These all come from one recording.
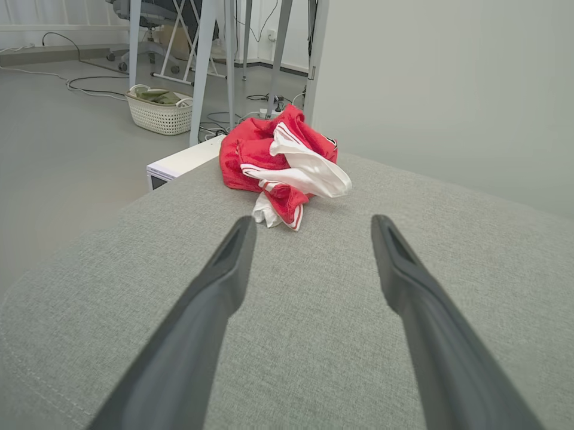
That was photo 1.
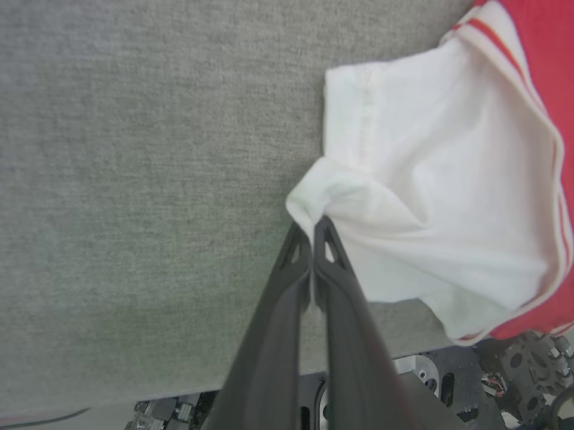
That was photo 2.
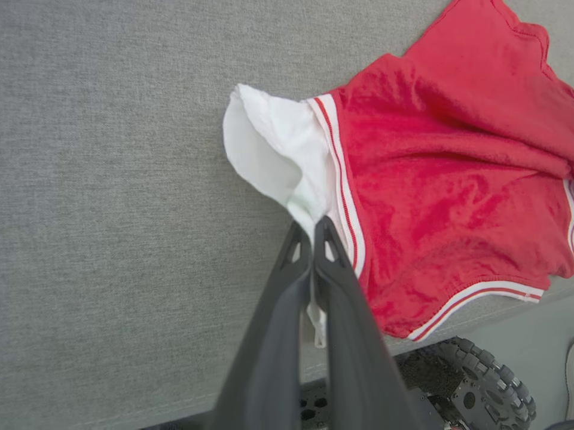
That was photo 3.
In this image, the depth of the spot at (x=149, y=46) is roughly 6.6 inches.
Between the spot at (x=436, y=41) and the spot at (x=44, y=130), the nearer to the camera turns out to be the spot at (x=44, y=130).
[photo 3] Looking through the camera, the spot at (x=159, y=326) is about 6.5 inches away.
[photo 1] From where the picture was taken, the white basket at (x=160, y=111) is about 51.0 inches away.
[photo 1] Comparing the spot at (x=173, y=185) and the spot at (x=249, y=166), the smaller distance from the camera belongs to the spot at (x=249, y=166).
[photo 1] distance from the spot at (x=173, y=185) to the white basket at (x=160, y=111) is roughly 41.9 inches
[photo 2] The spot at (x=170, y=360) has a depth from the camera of 4.7 inches.
